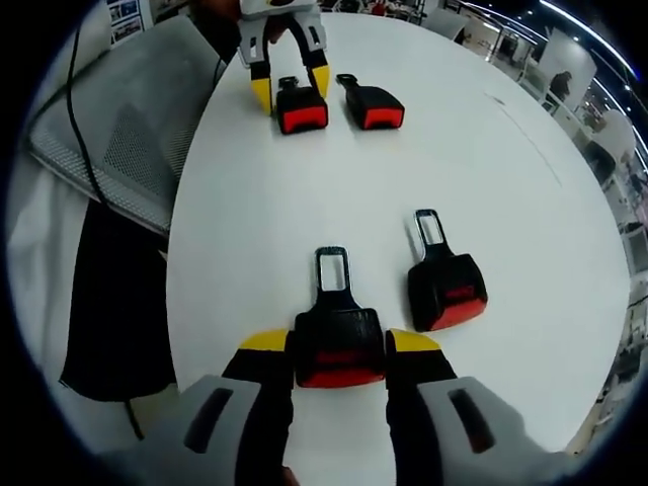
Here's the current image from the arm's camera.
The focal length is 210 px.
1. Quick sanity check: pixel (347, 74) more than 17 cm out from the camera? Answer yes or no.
Yes.
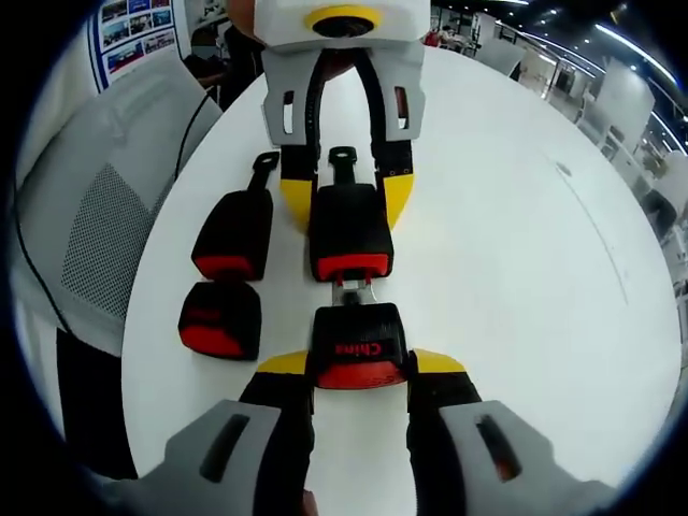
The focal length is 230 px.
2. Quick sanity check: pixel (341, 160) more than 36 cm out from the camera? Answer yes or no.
No.
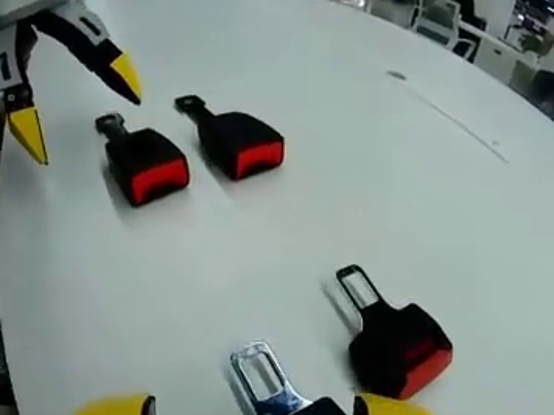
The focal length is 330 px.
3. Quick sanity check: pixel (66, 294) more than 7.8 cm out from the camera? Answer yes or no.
Yes.
